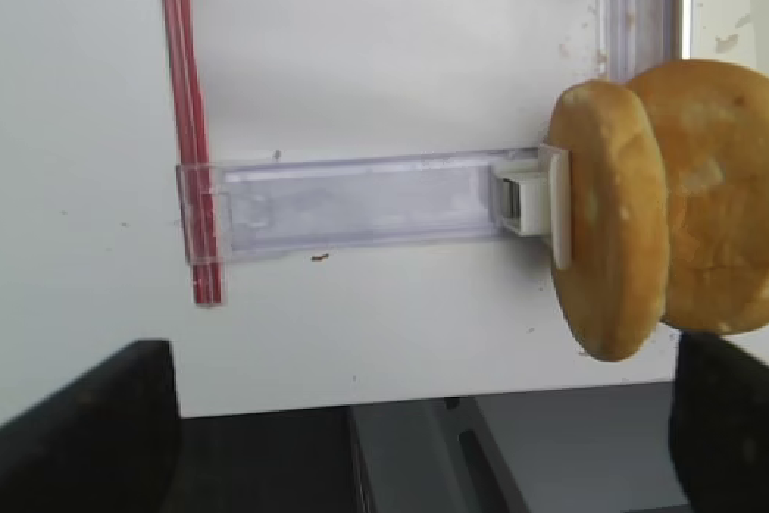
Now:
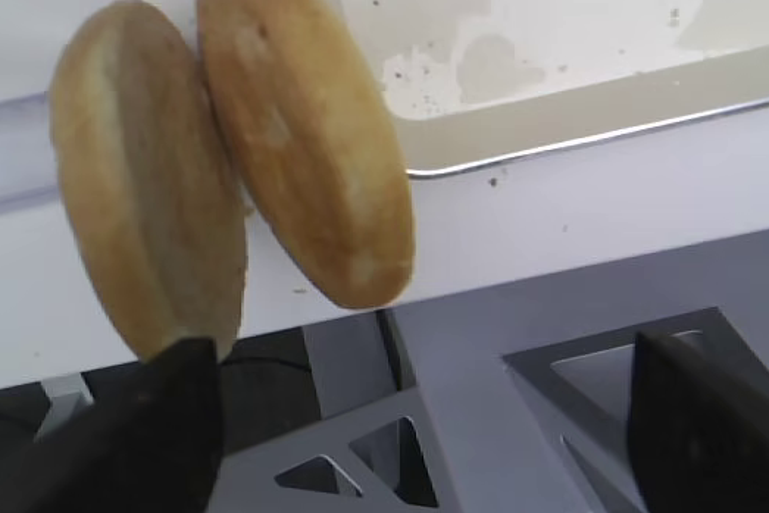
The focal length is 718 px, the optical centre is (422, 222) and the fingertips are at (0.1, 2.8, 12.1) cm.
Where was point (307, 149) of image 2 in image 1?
[751, 186]
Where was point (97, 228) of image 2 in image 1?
[645, 209]
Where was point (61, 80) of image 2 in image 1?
[608, 108]
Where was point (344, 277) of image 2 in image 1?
[751, 291]
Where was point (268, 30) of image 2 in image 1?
[746, 99]
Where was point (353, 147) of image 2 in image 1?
out of view
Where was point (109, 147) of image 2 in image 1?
[656, 153]
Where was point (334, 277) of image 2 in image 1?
[725, 297]
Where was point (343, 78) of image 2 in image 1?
out of view
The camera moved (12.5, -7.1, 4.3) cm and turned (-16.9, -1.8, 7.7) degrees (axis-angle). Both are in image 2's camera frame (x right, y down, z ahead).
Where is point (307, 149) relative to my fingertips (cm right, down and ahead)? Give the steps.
Same point in image 1: (751, 186)
Lens distortion: small
With the camera's turn undone = (751, 186) rotated by (16.9, 1.8, -7.7) degrees = (780, -89)
Parallax in x = 780 - 307 = 473 px
Pixels from centre = 780 - 422 = 358 px
Depth = (focal length * move right - pixels from centre * move ahead) / parallax = (718 * 12.5 - 358 * 4.3) / 473 = (8975 - 1539.4) / 473 = 7435.6 / 473 = 15.7 cm
Right of the camera = (x - centre x) * depth / focal length = (307 - 422) * 15.7 / 718 = -2.5 cm
Down from the camera = (y - centre y) * depth / focal length = (149 - 222) * 15.7 / 718 = -1.6 cm
Offset = (right, down, depth) - fingertips = (-2.5, -1.6, 15.7) - (0.1, 2.8, 12.1) = (-2.6, -4.4, 3.6) cm
Between the fingers? no
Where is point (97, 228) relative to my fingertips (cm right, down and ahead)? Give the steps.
Same point in image 1: (645, 209)
Lens distortion: small
With the camera's turn undone = (645, 209) rotated by (16.9, 1.8, -7.7) degrees = (665, -46)
Parallax in x = 665 - 97 = 568 px
Pixels from centre = 665 - 422 = 243 px
Depth = (focal length * move right - pixels from centre * move ahead) / parallax = (718 * 12.5 - 243 * 4.3) / 568 = (8975 - 1044.9) / 568 = 7930.1 / 568 = 14.0 cm
Right of the camera = (x - centre x) * depth / focal length = (97 - 422) * 14.0 / 718 = -6.3 cm
Down from the camera = (y - centre y) * depth / focal length = (228 - 222) * 14.0 / 718 = 0.1 cm
Offset = (right, down, depth) - fingertips = (-6.3, 0.1, 14.0) - (0.1, 2.8, 12.1) = (-6.4, -2.7, 1.9) cm
Between the fingers? no
